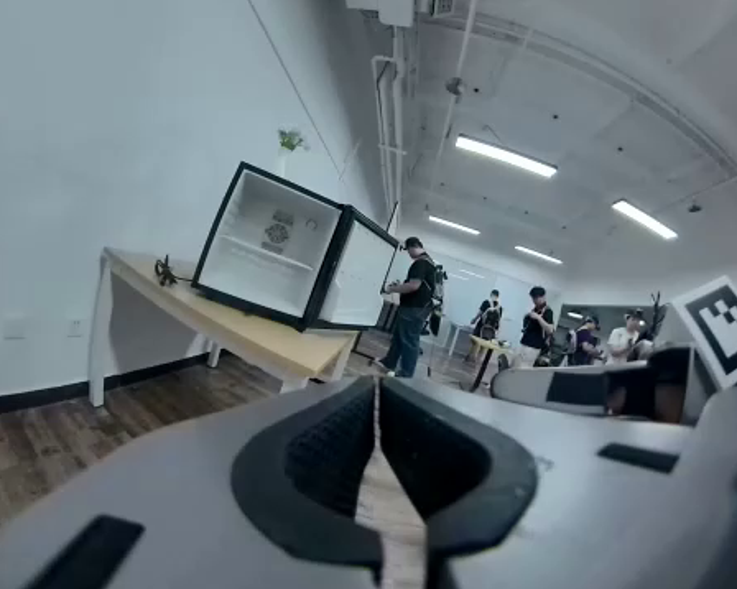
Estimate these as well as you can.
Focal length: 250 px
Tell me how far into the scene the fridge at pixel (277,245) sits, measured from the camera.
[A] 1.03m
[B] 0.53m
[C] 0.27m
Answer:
A
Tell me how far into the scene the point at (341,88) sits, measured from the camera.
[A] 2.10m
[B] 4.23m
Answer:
A
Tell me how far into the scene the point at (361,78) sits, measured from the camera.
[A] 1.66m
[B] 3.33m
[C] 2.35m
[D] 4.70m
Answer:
C
